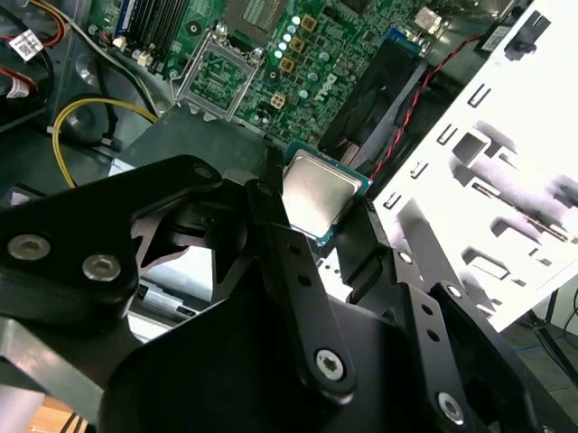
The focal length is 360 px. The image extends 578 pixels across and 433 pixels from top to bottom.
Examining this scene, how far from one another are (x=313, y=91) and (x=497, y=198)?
8.66 inches

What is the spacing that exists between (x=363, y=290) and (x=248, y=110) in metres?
0.250

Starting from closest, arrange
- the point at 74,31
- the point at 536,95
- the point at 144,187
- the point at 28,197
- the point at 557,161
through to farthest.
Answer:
the point at 144,187, the point at 28,197, the point at 74,31, the point at 536,95, the point at 557,161

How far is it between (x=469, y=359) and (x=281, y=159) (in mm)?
91

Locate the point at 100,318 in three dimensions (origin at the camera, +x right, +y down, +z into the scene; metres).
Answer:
(-0.033, 0.018, 0.062)

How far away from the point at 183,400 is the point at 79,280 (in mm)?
27

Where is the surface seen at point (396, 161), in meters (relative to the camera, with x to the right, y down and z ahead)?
(0.059, -0.029, 0.194)

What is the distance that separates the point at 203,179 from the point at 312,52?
0.791 feet

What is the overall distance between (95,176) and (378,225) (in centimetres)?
29.6

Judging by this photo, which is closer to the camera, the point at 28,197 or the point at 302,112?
the point at 28,197

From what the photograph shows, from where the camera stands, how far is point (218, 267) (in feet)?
0.358

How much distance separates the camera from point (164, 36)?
11.64 inches

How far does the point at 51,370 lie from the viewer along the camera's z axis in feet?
0.198

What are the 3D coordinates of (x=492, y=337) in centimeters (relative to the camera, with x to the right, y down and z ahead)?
(5.6, 3.4, 9.7)

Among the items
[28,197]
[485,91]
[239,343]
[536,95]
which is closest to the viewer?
[239,343]

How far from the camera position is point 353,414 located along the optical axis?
2.48 inches

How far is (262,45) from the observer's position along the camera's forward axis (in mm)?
299

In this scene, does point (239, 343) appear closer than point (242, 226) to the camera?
Yes

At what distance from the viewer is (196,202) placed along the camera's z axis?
0.331 feet

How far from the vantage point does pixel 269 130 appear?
1.115 ft

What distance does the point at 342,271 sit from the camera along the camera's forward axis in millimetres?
138

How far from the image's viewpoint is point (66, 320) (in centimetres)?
6.1

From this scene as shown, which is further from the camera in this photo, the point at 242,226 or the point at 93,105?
the point at 93,105
